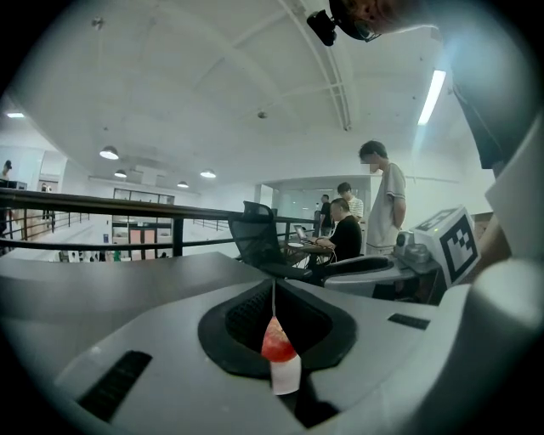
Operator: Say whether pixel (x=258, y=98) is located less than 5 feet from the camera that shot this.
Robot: No
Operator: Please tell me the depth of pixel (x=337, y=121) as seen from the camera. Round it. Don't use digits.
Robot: Eight feet
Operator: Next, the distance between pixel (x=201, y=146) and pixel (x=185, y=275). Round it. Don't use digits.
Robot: Sixteen feet
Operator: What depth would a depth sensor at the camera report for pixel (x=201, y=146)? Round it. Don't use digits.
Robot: Thirteen feet
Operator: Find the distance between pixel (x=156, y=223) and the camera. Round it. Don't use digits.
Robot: Nineteen feet
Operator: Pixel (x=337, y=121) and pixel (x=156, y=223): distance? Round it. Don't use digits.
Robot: Thirty feet
